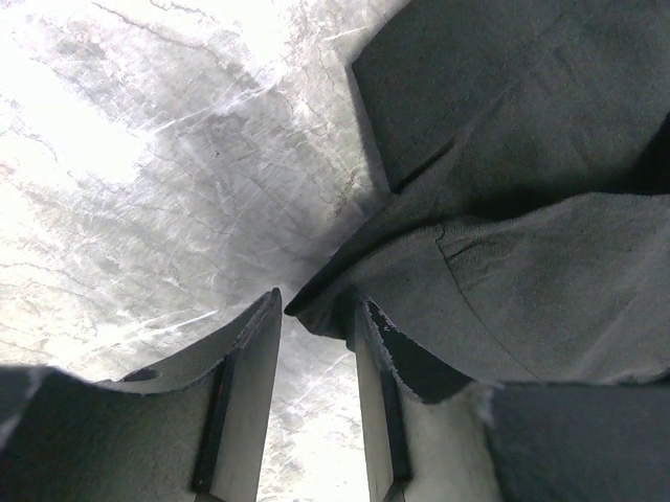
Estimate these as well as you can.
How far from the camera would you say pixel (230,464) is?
The camera is 0.081 m from pixel (230,464).

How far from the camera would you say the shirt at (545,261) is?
The camera is 0.188 m from the shirt at (545,261).

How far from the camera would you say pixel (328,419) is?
The camera is 0.205 m from pixel (328,419).

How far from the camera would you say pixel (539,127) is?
The camera is 0.161 m from pixel (539,127).

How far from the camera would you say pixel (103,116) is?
The camera is 0.121 m from pixel (103,116).

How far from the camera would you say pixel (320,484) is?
The camera is 0.225 m from pixel (320,484).

